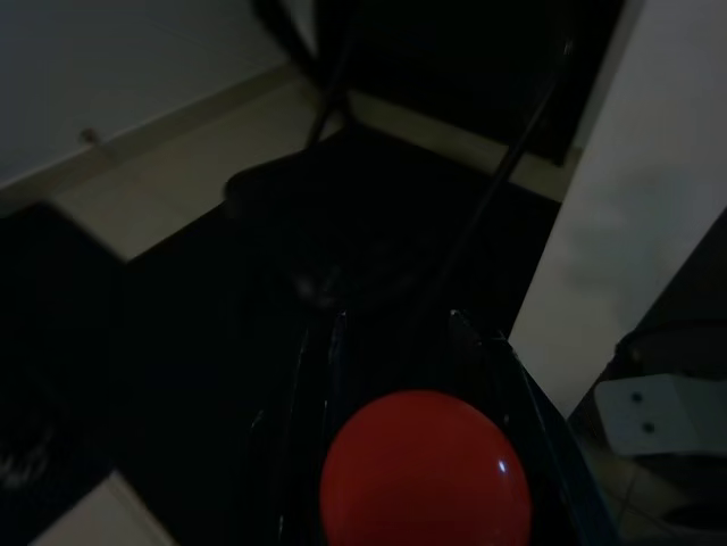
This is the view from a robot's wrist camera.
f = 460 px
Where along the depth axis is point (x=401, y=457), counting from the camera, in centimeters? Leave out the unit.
6.1
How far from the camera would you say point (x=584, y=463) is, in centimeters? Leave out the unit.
6.7
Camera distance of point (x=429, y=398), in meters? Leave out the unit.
0.066
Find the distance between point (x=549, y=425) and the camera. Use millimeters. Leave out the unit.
70
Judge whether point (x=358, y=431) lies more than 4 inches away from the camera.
no
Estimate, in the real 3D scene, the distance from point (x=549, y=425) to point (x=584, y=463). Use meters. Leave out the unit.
0.007
